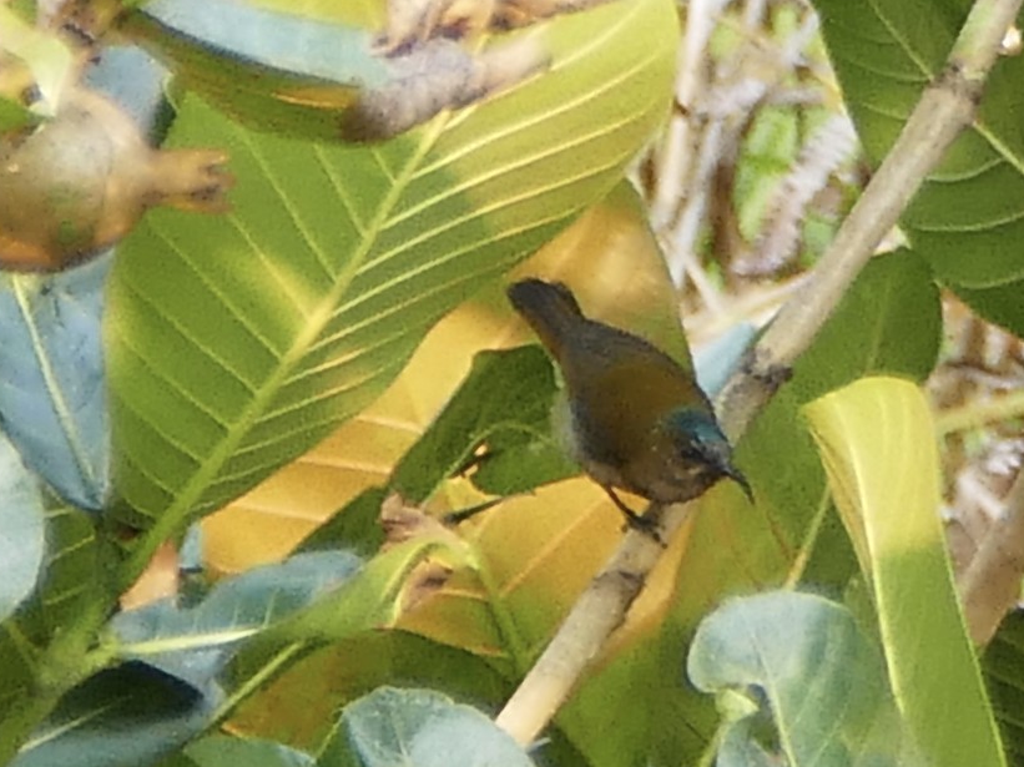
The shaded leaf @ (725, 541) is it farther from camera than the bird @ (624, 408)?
No.

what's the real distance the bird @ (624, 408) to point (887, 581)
0.39 metres.

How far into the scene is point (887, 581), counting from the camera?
0.66 metres.

